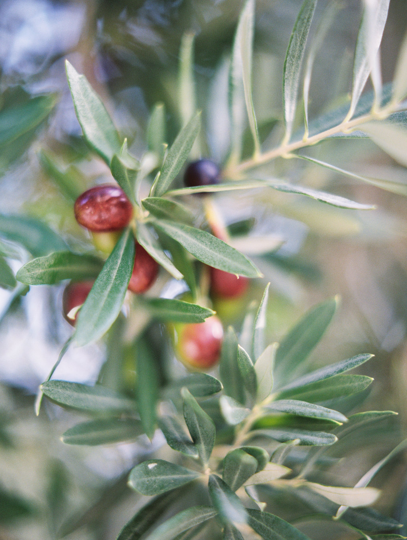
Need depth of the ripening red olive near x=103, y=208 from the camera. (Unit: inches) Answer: Close to 7.1 in.
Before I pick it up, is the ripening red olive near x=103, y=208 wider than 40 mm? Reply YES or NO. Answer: NO
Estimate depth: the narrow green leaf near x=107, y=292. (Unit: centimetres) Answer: Somewhere near 16.1 cm.
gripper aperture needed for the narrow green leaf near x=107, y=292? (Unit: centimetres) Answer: I'd put it at 1.1 cm.
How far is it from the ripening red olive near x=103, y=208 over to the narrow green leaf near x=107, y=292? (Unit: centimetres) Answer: They're about 3.7 cm apart.
